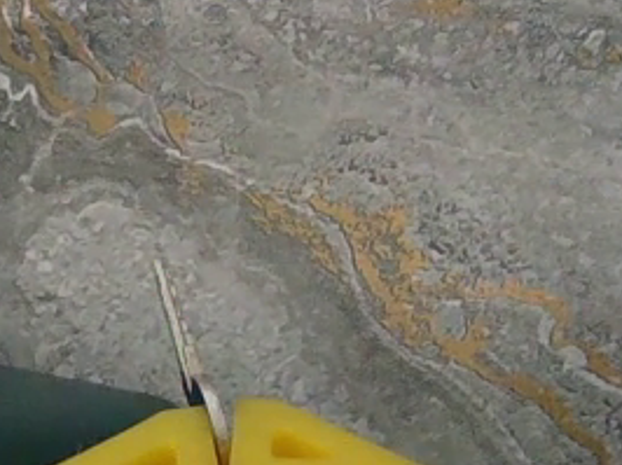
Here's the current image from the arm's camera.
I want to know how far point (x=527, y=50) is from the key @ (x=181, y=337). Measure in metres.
0.070
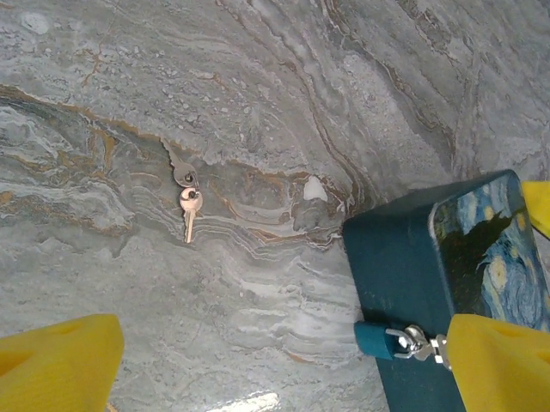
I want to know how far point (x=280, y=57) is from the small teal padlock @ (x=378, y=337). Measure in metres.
0.205
